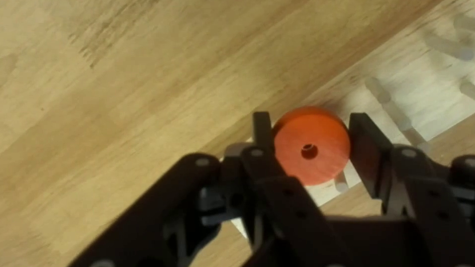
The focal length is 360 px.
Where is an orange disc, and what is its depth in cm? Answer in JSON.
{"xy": [324, 141], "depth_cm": 15.9}
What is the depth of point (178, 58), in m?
0.203
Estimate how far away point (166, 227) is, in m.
0.091
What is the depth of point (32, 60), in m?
0.216
